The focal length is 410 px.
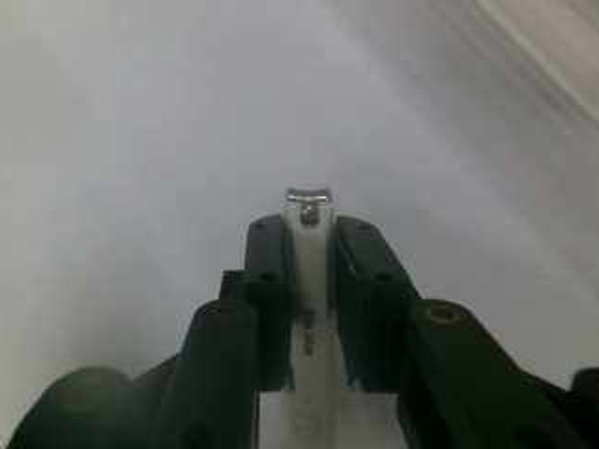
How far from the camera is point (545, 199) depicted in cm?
12.8

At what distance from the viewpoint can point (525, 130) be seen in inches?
5.18

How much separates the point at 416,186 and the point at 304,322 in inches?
2.65

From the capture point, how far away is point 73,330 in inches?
5.81

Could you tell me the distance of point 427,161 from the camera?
0.443 feet

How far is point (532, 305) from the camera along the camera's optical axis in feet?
0.410

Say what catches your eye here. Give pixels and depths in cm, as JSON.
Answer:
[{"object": "white nail clipper", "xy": [307, 289], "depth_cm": 9.0}]

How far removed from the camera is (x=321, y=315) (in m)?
0.090

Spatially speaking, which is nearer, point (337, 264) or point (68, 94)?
point (337, 264)

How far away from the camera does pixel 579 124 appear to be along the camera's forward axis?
12.9 centimetres

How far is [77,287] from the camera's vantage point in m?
0.150

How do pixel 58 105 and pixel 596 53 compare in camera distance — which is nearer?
pixel 596 53

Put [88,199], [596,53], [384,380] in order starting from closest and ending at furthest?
[384,380] → [596,53] → [88,199]

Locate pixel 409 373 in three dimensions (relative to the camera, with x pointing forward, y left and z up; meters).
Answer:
(0.069, -0.018, -0.025)

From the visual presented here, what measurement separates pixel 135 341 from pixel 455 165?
125 mm

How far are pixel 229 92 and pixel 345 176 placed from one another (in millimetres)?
54

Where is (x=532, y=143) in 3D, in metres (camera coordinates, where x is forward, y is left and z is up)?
(0.131, -0.072, 0.025)

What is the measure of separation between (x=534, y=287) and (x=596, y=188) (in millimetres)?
35
